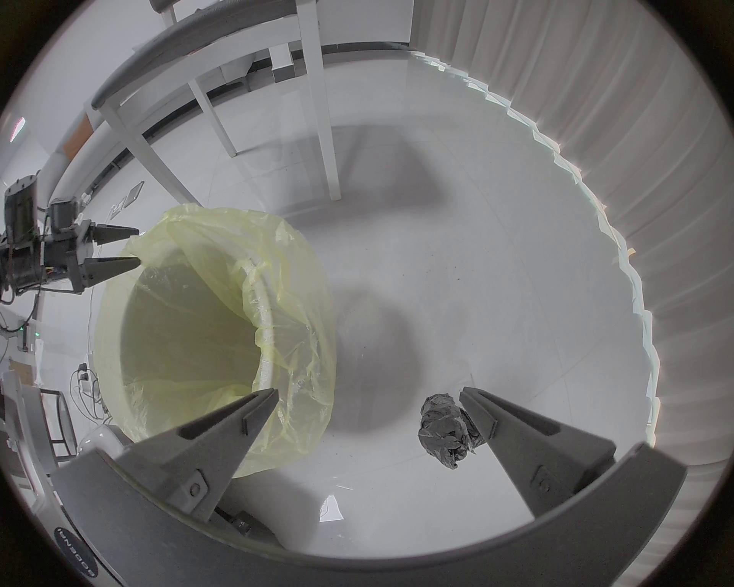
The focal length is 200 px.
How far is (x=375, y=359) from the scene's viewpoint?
36.0 cm

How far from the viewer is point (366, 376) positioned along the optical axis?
351 mm

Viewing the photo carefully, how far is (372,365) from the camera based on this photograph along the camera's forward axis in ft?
1.171

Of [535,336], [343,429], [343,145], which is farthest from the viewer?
[343,145]

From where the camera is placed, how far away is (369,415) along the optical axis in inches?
12.88

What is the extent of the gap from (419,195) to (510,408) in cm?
51.7

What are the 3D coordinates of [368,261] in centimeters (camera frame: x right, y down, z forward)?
(0.3, -6.7, 41.8)

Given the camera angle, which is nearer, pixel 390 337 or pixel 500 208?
pixel 390 337

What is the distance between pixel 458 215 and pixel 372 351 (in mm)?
389

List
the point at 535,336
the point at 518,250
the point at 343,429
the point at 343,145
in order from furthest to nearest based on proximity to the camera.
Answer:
the point at 343,145, the point at 518,250, the point at 535,336, the point at 343,429

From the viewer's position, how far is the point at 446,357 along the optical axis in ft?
1.179

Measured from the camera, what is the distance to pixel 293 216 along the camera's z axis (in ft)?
1.494

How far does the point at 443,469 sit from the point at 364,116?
1076 millimetres

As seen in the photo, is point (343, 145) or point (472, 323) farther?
point (343, 145)

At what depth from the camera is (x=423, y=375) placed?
1.149 feet

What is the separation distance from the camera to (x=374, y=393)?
13.42 inches

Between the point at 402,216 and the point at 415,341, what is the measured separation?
289 millimetres

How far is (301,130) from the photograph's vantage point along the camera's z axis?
578mm

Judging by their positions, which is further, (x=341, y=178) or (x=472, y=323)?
(x=341, y=178)

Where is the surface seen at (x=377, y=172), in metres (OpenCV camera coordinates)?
(0.028, -0.337, 0.500)

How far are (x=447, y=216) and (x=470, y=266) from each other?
0.142 meters

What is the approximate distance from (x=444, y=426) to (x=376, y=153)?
670 mm

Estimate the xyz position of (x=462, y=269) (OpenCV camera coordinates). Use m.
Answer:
(0.211, -0.054, 0.414)
